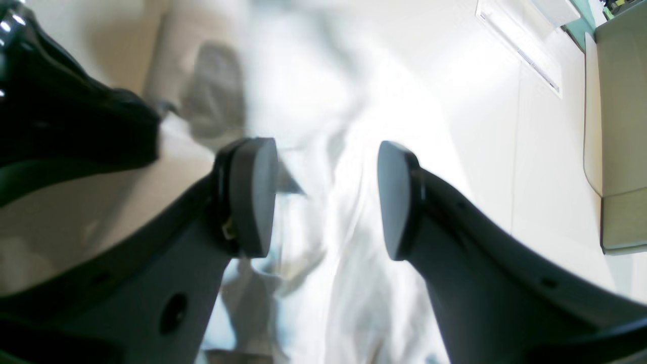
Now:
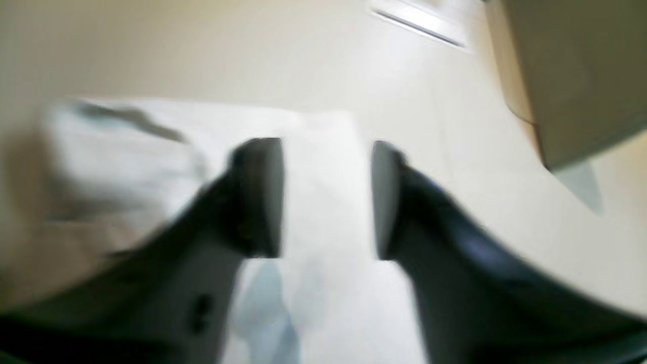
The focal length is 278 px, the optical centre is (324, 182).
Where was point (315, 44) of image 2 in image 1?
[420, 30]
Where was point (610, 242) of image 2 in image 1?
hidden
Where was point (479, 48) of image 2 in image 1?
[572, 99]
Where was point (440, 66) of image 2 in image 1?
[530, 101]
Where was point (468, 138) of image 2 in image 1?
[537, 183]
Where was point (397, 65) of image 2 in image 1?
[491, 83]
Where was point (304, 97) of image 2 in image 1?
[396, 77]
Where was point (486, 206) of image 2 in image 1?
hidden
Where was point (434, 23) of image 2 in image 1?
[537, 56]
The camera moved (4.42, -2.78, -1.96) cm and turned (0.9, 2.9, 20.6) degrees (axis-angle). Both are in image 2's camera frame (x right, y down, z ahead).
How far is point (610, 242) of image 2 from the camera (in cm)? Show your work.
In image 1: hidden, so can't triangulate
Estimated depth ≈ 47.8 cm
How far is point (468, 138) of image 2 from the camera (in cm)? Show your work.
In image 1: (537, 183)
Lens distortion: small
Without the rotation = (537, 183) rotated by (-0.9, -2.9, -20.6) degrees = (504, 117)
Parallax in x = 504 − 468 = 36 px
Pixels from centre = 504 − 324 = 180 px
Depth = (focal length × move right − pixels from centre × move ahead) ÷ parallax = (278 × 4.42 − 180 × (-1.96)) ÷ 36 = (1228.76 − (-352.8)) ÷ 36 = 1581.56 ÷ 36 = 43.9 cm
